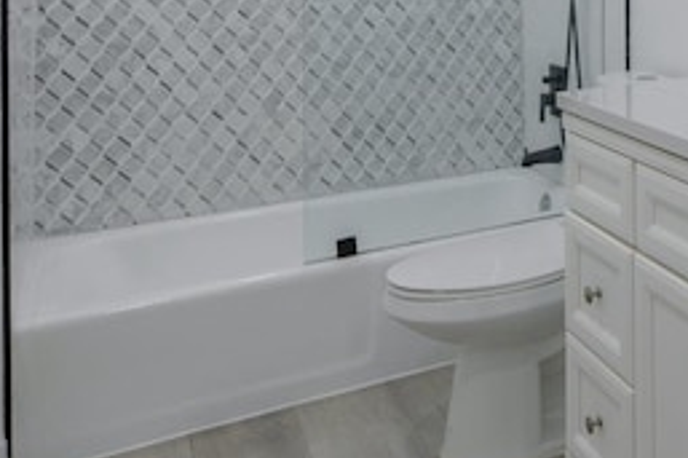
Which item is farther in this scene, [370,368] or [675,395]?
[370,368]

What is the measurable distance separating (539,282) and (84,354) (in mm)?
1112

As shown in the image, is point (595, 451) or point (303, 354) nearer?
point (595, 451)

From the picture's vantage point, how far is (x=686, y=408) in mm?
1480

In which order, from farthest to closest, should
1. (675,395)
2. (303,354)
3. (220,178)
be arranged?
(220,178)
(303,354)
(675,395)

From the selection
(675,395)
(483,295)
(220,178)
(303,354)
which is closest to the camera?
(675,395)

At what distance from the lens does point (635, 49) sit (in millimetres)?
2863

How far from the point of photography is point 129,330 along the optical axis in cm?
246

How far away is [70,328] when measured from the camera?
2.40 metres

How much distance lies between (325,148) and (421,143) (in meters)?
0.31

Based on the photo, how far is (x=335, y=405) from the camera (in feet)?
8.75

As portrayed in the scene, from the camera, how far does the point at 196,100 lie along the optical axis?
3192 millimetres

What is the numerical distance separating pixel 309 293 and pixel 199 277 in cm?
55

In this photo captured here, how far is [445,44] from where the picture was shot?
2.97 metres

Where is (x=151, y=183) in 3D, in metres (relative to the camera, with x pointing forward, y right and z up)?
(3.20, -0.62, 0.15)

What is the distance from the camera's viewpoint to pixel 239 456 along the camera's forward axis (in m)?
2.43

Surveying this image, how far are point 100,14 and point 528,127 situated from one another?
4.57 feet

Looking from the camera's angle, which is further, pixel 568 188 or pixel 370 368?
pixel 370 368

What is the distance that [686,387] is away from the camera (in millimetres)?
1474

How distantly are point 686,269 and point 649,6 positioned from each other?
156cm

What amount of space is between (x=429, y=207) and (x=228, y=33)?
3.02 feet

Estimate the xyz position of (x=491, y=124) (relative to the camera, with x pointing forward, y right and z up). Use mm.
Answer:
(3020, 476, 337)

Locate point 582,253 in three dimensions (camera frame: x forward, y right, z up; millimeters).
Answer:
(1793, 457, -46)
